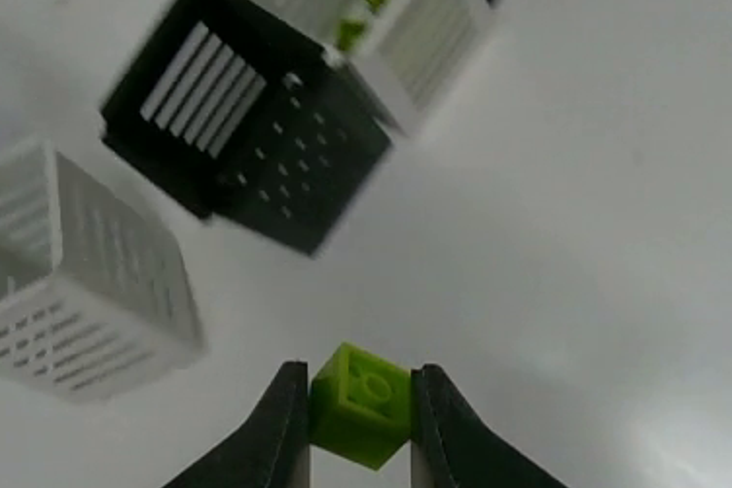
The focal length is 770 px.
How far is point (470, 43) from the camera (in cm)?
38.8
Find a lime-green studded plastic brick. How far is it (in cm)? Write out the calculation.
Position in the image: (361, 391)
Edge pixels: (341, 456), (383, 359)
Apparent size = √((383 - 341)² + (456 - 359)²) = 106 px
Physical size ≈ 1.9 cm
Depth = focal length · physical size / apparent size = 770 · 1.9 / 106 = 13.8 cm
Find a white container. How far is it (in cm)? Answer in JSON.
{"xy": [59, 284], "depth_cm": 31.3}
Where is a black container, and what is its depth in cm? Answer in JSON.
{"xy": [232, 113], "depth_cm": 40.2}
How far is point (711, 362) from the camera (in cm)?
34.8
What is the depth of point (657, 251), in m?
0.362
